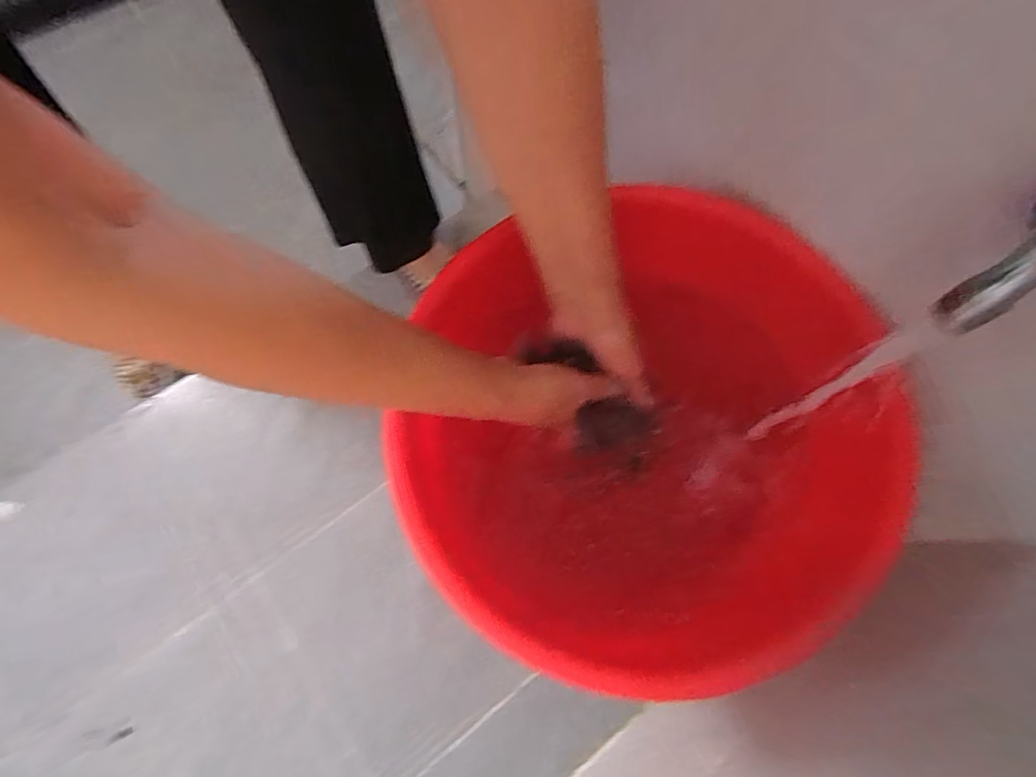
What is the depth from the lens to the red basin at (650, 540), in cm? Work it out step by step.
Opposite edges: (382, 442), (918, 442)
True size parallel to the image plane ≈ 43.2 cm
Size in pixels = 918 − 382 = 536 px
Focal length ≈ 480 px
Depth = focal length × true size / size in pixels = 480 × 43.2 / 536 = 38.7 cm
